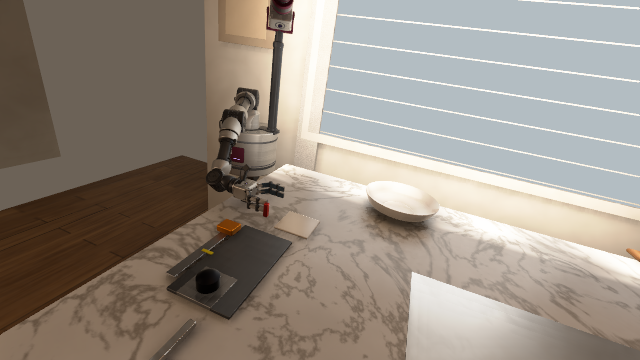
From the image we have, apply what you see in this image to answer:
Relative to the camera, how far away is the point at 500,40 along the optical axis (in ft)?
4.49

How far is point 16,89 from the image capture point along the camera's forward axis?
277.1 cm

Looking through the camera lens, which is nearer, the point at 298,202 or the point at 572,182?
the point at 298,202

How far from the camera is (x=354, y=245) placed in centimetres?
92.5

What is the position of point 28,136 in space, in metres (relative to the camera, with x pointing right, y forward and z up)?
(-3.183, 2.954, 0.475)

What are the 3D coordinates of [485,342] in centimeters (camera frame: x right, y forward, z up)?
(39.4, 64.4, -38.7)

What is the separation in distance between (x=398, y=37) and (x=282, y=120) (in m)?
0.91

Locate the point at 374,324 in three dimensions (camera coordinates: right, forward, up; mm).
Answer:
(130, 647, -345)

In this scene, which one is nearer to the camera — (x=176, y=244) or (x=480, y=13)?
(x=176, y=244)

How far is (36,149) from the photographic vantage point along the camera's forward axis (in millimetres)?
3048

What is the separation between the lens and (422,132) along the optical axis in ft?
5.37

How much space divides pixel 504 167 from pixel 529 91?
0.41 meters

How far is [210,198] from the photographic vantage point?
2.46 meters

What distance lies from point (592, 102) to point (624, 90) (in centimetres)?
11.8

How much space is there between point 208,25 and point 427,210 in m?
1.90

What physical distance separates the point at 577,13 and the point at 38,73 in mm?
4523

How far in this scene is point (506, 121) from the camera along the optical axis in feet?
4.82

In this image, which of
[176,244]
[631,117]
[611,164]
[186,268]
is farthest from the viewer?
[611,164]

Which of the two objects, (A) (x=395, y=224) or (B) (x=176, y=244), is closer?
(B) (x=176, y=244)

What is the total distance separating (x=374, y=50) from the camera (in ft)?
5.19

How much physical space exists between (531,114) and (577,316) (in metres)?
1.05

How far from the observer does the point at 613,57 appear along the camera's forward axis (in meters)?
1.25

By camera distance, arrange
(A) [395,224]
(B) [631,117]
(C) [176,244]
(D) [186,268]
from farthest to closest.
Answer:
1. (B) [631,117]
2. (A) [395,224]
3. (C) [176,244]
4. (D) [186,268]
